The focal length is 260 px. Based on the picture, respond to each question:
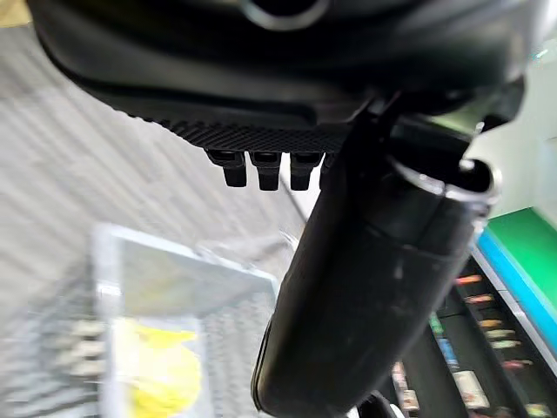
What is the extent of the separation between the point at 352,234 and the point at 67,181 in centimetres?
102.1

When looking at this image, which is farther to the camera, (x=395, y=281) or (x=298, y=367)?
(x=298, y=367)

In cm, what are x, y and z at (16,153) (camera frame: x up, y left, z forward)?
(17.6, 75.0, 70.3)

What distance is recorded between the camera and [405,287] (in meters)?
0.07

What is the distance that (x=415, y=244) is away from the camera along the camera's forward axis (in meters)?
0.06

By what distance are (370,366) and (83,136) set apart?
114.4cm

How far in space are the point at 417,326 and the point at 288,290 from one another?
3.9 centimetres

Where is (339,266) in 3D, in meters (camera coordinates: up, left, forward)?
(-0.012, -0.013, 0.069)

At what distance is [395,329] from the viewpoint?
2.83 inches

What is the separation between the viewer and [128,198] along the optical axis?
973 mm

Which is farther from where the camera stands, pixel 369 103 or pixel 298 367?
pixel 298 367

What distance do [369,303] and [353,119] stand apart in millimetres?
48

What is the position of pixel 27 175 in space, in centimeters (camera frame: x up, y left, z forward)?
(11.7, 72.2, 70.9)

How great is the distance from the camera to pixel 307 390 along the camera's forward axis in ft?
0.30

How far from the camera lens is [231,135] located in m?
0.08

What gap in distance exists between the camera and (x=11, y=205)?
0.65m

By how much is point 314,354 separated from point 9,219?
0.89 m

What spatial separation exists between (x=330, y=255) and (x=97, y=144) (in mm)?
1145

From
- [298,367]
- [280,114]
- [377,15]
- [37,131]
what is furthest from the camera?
[37,131]

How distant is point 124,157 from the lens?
1021mm

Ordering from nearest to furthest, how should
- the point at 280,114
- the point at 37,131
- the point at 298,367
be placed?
the point at 280,114
the point at 298,367
the point at 37,131

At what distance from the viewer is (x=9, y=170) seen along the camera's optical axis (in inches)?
26.53

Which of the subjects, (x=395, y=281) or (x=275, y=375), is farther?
(x=275, y=375)
